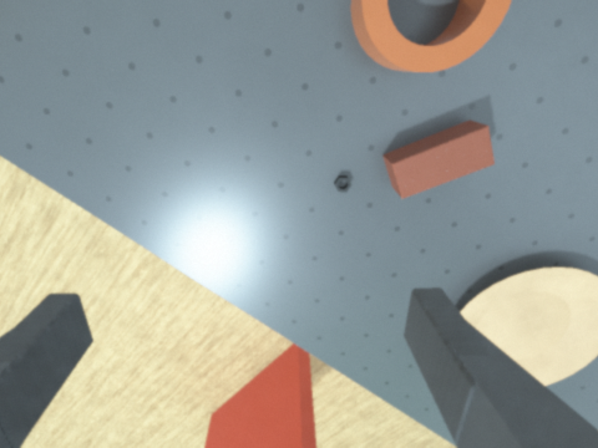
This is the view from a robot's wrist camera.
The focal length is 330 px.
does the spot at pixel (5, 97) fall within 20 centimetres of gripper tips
Nope
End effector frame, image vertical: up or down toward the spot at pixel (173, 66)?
Up
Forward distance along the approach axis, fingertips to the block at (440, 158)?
22.9 centimetres
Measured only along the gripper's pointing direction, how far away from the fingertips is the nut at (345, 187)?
26.3 centimetres
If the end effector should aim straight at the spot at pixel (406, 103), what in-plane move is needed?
13.7 centimetres to the right, 4.2 centimetres up
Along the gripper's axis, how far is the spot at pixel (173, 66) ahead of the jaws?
26.9 centimetres
